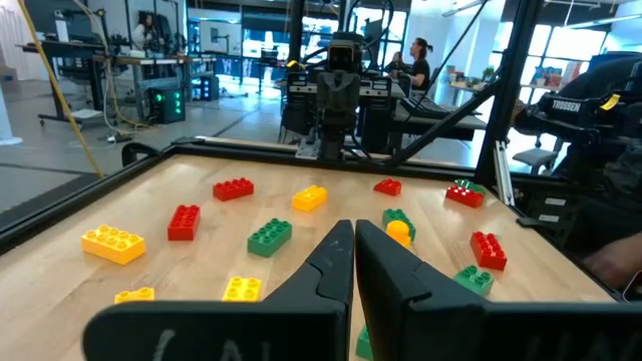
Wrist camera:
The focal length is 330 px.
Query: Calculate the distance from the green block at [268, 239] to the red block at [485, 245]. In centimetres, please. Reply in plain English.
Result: Roughly 30.0 cm.
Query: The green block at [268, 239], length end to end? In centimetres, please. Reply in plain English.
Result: It's 6.2 cm long.
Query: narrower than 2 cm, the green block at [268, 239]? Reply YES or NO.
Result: NO
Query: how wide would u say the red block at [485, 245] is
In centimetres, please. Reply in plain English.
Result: My estimate is 3.7 cm.
